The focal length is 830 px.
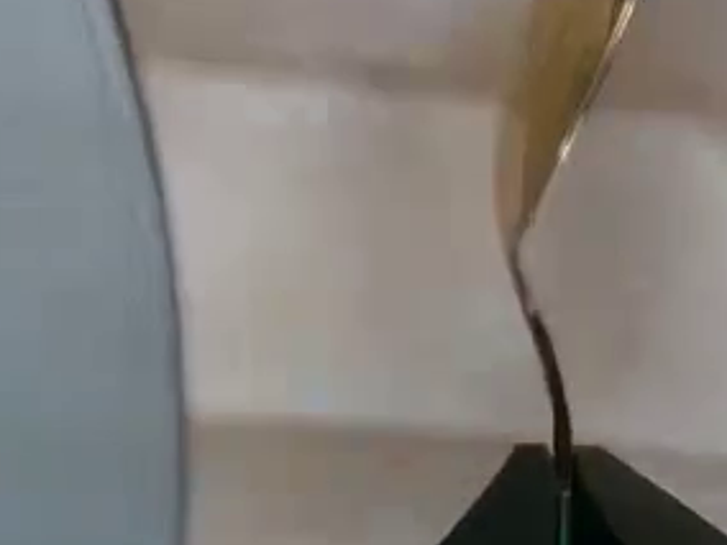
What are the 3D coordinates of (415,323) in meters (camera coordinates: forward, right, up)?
(0.121, 0.008, -0.008)

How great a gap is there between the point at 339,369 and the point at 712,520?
6.2 centimetres

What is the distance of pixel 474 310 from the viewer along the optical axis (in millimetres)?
120

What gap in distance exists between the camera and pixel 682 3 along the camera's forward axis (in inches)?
4.27

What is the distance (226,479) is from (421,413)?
0.03 m

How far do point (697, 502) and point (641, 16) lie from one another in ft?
0.24

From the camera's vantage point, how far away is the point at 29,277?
12.7cm

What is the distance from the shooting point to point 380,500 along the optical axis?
0.416ft

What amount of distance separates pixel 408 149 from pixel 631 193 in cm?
3.2

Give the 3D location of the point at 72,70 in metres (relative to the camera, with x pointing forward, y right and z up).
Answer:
(0.121, -0.038, 0.027)

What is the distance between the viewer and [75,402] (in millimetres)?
130

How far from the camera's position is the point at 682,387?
0.386 feet

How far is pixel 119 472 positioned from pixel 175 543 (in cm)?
1.4

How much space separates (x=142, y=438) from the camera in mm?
130

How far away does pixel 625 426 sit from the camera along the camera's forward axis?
12.0 cm

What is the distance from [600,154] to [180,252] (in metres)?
0.06

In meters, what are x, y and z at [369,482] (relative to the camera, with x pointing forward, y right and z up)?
(0.127, 0.001, -0.032)

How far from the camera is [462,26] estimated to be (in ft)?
0.37
